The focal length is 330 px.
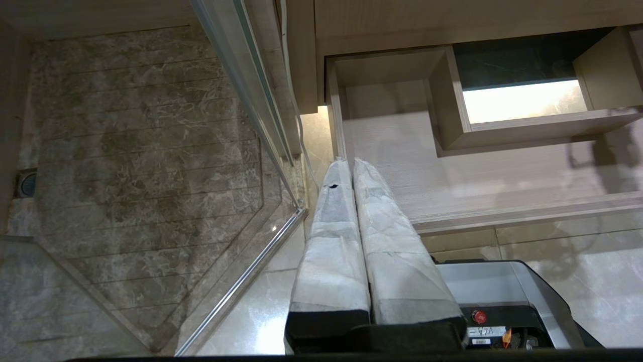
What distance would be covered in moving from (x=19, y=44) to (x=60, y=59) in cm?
12.7

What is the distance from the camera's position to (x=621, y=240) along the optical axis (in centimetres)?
94.4

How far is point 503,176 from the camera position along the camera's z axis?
752 mm

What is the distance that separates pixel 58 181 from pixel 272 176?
68.8cm

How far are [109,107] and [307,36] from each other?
878 millimetres

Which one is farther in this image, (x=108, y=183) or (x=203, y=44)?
(x=203, y=44)

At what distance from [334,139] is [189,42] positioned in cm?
80.0

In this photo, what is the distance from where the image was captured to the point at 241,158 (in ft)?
3.41

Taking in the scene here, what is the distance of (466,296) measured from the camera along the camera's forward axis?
701mm

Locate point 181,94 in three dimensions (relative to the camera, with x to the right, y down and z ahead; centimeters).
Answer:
(-46.6, -31.0, 110.3)

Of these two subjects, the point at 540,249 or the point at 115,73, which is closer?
the point at 540,249

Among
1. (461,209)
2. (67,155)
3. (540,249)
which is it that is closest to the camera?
(461,209)

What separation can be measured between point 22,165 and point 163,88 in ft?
1.70

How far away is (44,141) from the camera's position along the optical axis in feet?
3.55

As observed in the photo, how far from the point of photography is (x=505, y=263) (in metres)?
0.71

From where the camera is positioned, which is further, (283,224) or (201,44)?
(201,44)

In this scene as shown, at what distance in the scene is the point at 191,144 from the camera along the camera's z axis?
1055mm

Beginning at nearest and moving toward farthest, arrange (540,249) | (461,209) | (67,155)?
(461,209), (540,249), (67,155)

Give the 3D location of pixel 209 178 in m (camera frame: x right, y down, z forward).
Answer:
(-0.341, -0.020, 1.021)

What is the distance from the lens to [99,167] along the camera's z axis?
1.04m

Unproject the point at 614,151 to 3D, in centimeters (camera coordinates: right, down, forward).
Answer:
(71.1, -8.0, 75.9)

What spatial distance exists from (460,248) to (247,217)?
2.115 ft

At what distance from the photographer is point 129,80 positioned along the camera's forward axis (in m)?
1.12
